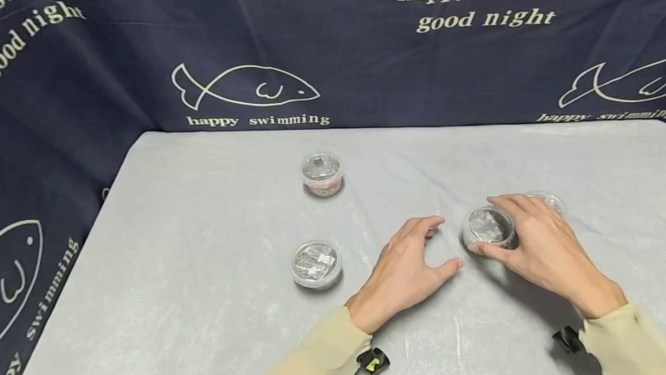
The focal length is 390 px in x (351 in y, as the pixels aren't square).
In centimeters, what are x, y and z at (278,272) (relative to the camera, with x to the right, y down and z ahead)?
(-7.7, 13.4, 59.4)

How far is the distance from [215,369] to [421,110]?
0.51 metres

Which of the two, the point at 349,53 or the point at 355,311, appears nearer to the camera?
the point at 355,311

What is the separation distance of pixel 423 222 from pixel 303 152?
0.29 metres

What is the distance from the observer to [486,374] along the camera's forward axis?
1.607ft

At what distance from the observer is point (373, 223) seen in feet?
2.02

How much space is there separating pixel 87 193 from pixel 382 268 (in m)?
0.50

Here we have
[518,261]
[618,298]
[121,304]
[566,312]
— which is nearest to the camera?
[618,298]

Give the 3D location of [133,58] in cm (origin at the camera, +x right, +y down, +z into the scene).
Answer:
(-29.7, -21.5, 60.6)

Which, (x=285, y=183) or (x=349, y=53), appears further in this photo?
(x=285, y=183)

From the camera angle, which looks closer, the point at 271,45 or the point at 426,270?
the point at 426,270

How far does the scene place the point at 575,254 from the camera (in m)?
0.42

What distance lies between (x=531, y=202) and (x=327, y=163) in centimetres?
30.2

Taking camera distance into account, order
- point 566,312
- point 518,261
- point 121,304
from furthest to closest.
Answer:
point 121,304
point 566,312
point 518,261

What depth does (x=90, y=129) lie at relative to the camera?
0.66 meters

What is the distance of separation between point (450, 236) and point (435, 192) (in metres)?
0.09

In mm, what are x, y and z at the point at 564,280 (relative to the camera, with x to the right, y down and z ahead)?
(249, 112, 411)

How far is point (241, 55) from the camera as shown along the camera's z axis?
575 millimetres

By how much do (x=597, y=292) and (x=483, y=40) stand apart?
0.37m

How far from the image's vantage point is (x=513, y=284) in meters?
0.54

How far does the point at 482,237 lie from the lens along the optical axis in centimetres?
51.9

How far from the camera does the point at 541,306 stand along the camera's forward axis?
0.52 meters

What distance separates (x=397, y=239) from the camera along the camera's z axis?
0.50 metres
